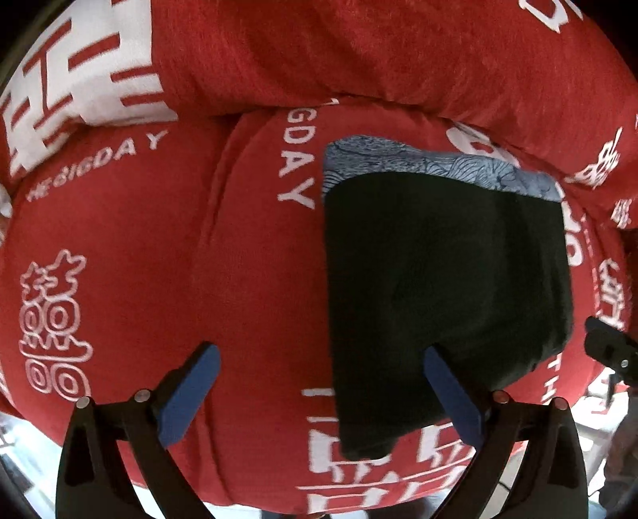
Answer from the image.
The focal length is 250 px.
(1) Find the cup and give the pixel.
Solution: no cup in view
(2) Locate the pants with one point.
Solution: column 442, row 287
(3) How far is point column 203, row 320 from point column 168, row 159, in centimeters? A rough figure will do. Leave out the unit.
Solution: 18
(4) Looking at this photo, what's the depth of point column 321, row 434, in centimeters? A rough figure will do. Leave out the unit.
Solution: 18
